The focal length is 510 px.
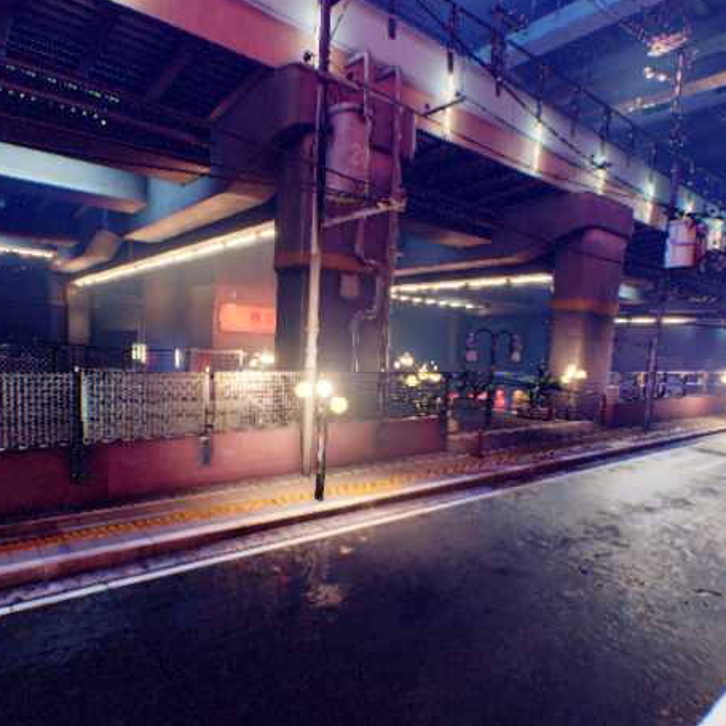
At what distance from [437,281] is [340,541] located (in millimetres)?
22456

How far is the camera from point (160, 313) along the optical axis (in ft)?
117

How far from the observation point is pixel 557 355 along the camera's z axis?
22839 millimetres

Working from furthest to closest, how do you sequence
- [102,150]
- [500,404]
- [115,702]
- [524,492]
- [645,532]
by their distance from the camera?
[500,404], [102,150], [524,492], [645,532], [115,702]

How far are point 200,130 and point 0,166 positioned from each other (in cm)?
706

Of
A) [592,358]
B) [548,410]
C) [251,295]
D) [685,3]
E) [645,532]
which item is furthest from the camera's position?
[685,3]

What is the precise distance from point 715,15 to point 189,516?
44624 millimetres

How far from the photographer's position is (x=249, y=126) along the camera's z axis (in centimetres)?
1343

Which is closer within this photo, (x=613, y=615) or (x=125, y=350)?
(x=613, y=615)

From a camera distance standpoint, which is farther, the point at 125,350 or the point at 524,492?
the point at 125,350

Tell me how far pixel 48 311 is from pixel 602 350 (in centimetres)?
4489

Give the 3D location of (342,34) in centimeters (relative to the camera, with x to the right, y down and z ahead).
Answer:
(-62, -843, 1382)

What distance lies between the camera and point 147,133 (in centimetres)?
1386

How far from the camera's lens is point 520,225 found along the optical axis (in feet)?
77.2

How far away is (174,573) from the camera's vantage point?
20.7ft

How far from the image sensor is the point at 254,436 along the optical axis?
1017 cm

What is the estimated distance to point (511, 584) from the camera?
686cm

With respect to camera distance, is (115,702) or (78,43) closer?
(115,702)

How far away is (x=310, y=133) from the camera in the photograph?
1257cm

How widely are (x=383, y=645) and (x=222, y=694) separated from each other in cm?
175

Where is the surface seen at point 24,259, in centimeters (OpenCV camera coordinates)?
(-2989, -909, 4291)

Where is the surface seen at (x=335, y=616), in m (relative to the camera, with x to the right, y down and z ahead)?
(-0.32, 2.91, 5.64)

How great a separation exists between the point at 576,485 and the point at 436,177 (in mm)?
12498
